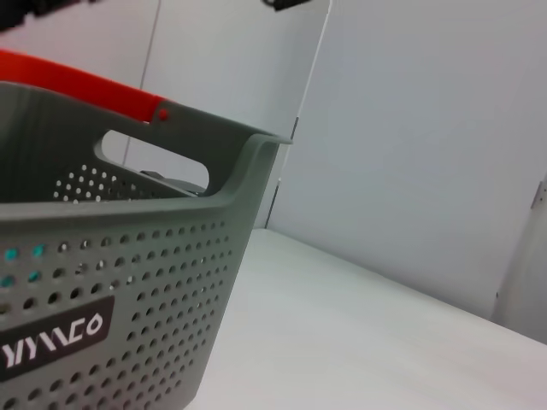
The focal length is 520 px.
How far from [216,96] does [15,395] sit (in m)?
0.541

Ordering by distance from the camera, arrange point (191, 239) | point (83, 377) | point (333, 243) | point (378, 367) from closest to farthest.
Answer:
point (83, 377), point (191, 239), point (378, 367), point (333, 243)

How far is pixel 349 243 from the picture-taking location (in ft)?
2.920

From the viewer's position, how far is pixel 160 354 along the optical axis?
0.284 m

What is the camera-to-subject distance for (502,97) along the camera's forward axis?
0.787 m

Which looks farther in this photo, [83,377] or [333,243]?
[333,243]

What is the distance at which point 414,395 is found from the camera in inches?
18.87

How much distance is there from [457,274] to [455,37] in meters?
0.369

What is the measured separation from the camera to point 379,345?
0.568m

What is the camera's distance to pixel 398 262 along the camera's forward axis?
860mm

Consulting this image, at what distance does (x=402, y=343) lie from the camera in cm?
59.2

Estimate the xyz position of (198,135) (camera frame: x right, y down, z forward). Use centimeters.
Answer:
(-5.2, -5.4, 38.7)

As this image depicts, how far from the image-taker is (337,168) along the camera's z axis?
89.0cm

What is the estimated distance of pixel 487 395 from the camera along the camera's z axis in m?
0.522

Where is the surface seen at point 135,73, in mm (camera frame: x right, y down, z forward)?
(-140, -142, 554)

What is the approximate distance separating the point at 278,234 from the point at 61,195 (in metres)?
0.527

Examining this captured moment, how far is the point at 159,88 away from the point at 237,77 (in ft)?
0.502

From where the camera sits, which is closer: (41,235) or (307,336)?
(41,235)

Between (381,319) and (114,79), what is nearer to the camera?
(114,79)

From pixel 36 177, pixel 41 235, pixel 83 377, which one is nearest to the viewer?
pixel 41 235

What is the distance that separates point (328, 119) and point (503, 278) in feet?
1.230

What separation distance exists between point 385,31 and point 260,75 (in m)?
0.236

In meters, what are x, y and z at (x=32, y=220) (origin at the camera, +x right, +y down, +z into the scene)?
(-0.075, 0.004, 0.167)
